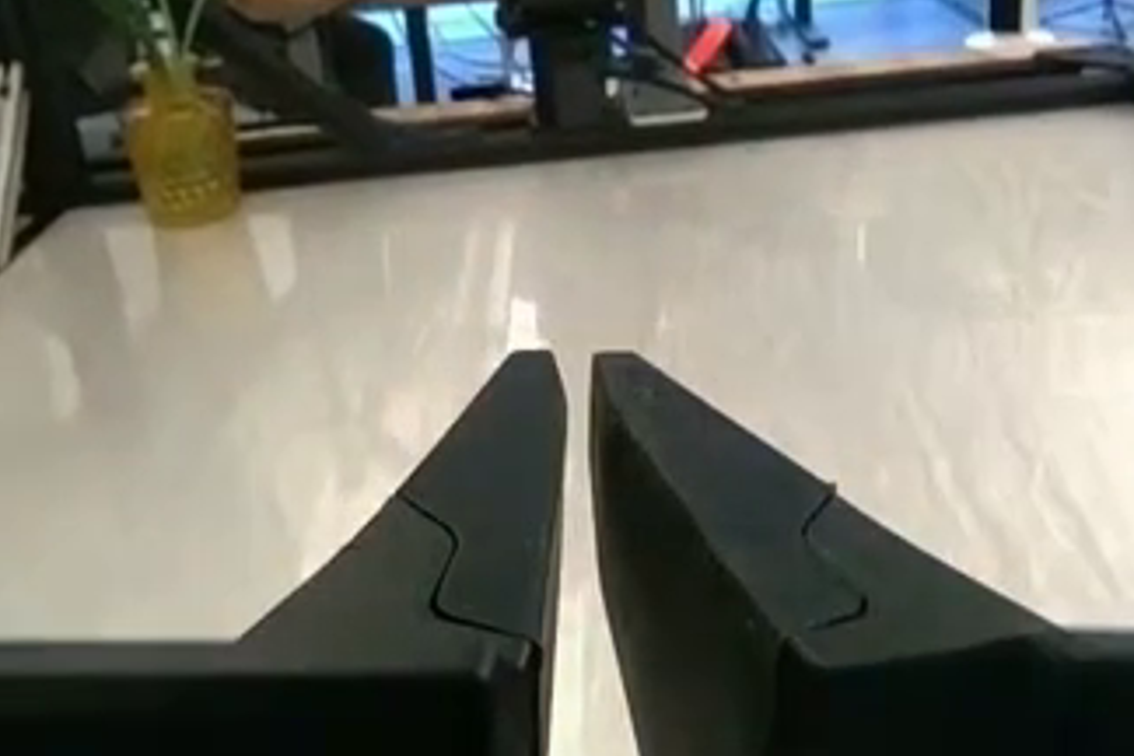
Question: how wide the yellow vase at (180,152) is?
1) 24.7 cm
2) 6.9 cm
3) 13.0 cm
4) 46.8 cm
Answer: 2) 6.9 cm

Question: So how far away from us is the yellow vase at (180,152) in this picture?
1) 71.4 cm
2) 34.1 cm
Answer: 1) 71.4 cm

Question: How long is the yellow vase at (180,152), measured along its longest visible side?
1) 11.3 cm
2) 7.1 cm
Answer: 1) 11.3 cm

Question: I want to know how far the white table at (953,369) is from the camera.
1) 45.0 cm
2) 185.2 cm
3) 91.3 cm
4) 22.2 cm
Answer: 1) 45.0 cm

